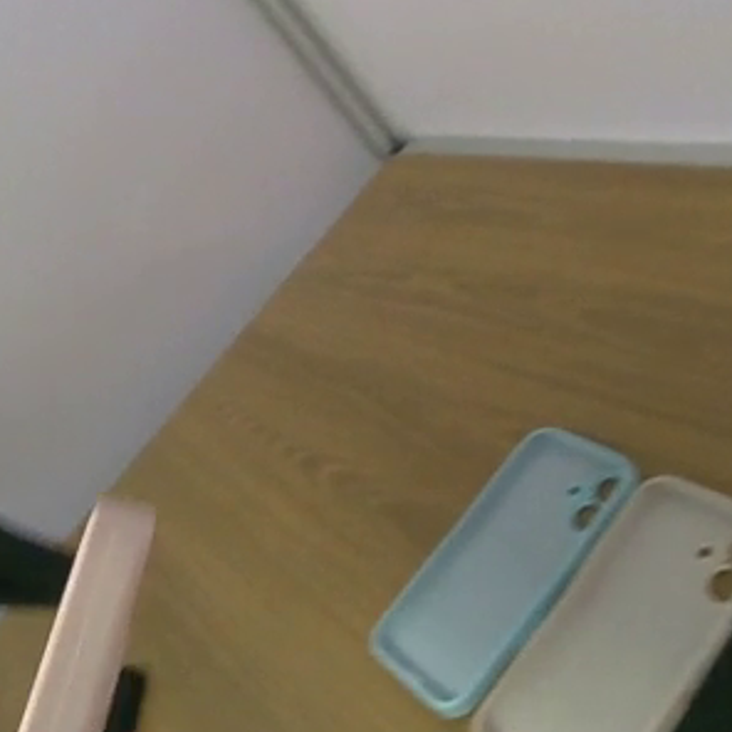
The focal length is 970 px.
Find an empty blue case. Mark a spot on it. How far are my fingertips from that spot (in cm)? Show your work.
Where the fingertips would meet: at (342, 630), depth ≈ 9.6 cm
Empty blue case: at (500, 567), depth ≈ 49.0 cm
Ahead = object depth − fingertip depth = 49.0 − 9.6 = 39.4 cm
Right of the fingertips ≈ 8.2 cm
Down from the fingertips ≈ 10.4 cm
Distance = √(ahead² + right² + down²) = √(39.4² + 8.2² + 10.4²) = 41.6 cm
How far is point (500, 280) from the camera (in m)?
0.666
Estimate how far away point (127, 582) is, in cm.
17.4
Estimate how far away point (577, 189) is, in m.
0.683
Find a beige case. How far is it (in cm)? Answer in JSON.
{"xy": [631, 646], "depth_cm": 41.4}
